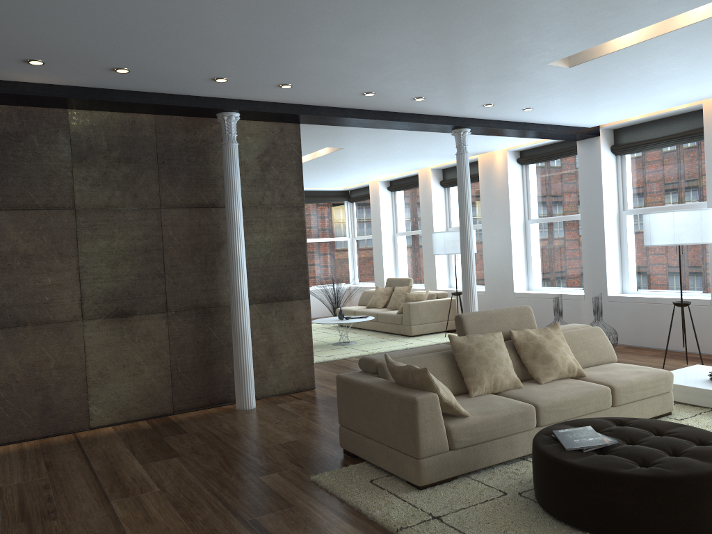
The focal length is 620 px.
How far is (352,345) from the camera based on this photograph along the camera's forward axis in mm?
9688

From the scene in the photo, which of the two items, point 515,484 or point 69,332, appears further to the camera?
point 69,332

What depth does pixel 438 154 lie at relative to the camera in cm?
1002

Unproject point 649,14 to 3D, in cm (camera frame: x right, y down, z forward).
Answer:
(202, -174, 426)

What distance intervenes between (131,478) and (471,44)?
4003mm

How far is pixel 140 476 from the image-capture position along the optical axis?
14.1 feet

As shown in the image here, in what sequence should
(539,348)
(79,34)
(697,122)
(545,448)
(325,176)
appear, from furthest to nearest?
(325,176) → (697,122) → (539,348) → (79,34) → (545,448)

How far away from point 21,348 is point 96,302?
2.34 feet

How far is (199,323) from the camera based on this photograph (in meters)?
6.11

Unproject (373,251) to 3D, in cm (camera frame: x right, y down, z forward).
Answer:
(40, -35, 1378)

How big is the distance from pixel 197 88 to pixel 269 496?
11.5 feet

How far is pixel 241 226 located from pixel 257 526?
327 centimetres

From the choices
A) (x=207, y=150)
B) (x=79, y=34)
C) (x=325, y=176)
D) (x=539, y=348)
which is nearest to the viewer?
(x=79, y=34)

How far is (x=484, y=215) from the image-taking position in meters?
10.6

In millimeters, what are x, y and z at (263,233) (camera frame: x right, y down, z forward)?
(-972, -346, 6457)

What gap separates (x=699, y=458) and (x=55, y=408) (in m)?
4.98

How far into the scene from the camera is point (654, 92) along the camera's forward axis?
6.56 m

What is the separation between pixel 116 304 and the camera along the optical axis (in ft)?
18.8

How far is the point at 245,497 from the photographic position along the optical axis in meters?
3.81

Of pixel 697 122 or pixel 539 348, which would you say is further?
pixel 697 122

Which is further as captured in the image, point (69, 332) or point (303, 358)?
point (303, 358)

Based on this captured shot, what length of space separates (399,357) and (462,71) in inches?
102

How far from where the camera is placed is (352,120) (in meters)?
6.64
